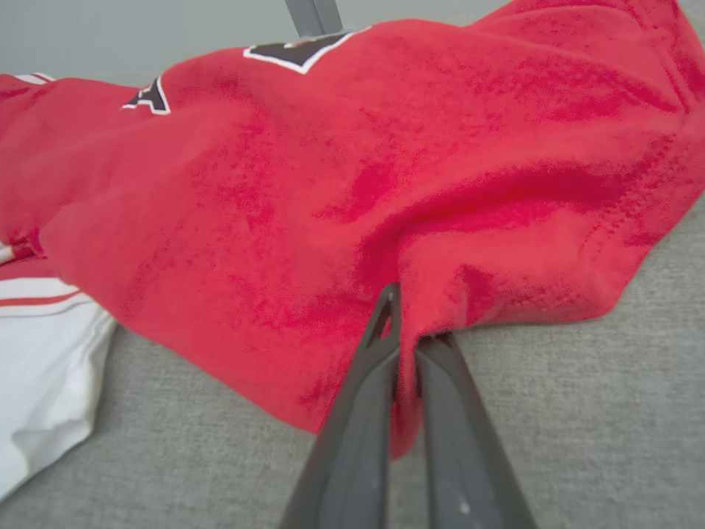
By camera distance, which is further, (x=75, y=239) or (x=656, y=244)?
(x=75, y=239)

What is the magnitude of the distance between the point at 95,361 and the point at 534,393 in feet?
0.495

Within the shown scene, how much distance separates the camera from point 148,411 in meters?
0.129

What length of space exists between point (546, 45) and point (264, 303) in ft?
0.482

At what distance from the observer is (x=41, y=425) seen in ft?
0.427

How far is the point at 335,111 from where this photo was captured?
0.133 meters

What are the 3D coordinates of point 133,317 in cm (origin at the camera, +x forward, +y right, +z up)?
(13.8, -7.8, -1.9)

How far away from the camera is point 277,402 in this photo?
11.2 centimetres

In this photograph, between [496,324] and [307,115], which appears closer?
[496,324]

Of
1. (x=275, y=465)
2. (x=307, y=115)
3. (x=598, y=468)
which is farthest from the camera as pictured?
(x=307, y=115)

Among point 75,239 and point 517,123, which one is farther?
point 75,239

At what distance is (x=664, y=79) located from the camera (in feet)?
0.393

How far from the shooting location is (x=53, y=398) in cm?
13.4

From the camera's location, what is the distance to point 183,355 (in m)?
0.128

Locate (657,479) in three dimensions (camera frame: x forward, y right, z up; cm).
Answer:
(8.1, 7.6, -5.4)

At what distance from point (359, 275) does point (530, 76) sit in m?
0.095

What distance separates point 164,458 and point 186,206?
8.5 cm

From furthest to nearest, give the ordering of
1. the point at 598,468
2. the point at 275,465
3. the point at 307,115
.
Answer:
the point at 307,115, the point at 275,465, the point at 598,468

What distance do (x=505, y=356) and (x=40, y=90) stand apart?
28.8 cm

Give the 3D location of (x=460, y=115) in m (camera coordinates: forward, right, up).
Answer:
(0.128, 0.039, 0.054)

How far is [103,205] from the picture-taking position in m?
0.150

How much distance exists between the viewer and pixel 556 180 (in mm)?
110
